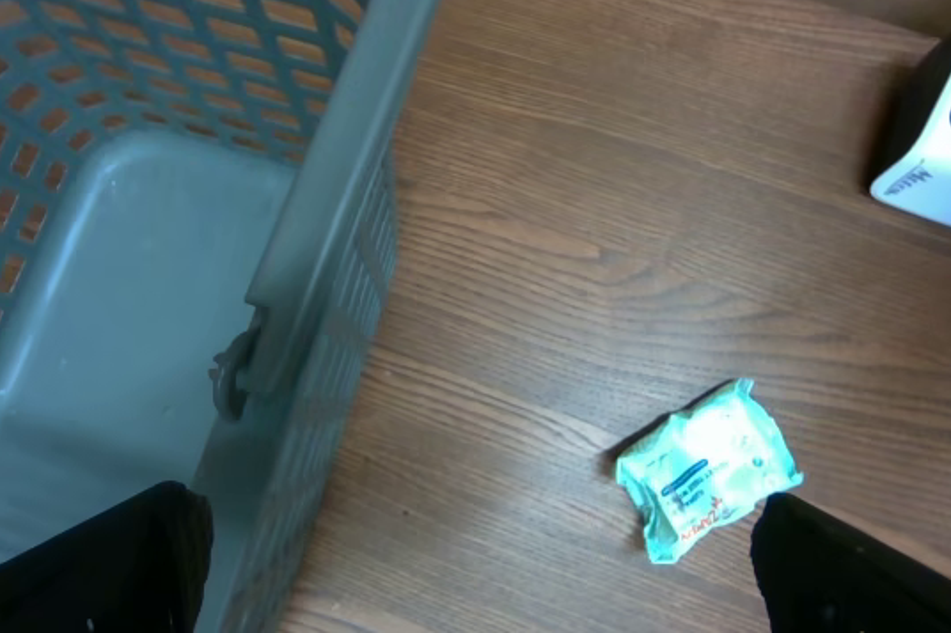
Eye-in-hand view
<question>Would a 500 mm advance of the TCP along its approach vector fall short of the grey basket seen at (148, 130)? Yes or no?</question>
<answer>no</answer>
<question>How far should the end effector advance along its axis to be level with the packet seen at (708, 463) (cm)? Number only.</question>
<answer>21.8</answer>
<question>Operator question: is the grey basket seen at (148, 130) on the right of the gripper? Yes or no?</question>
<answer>no</answer>
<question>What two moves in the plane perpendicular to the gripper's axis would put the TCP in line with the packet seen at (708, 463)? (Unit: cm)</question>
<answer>14.9 to the right / 17.4 down</answer>
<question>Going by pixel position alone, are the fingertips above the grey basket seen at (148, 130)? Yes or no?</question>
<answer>no</answer>
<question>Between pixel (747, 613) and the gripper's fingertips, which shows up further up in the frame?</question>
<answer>the gripper's fingertips</answer>
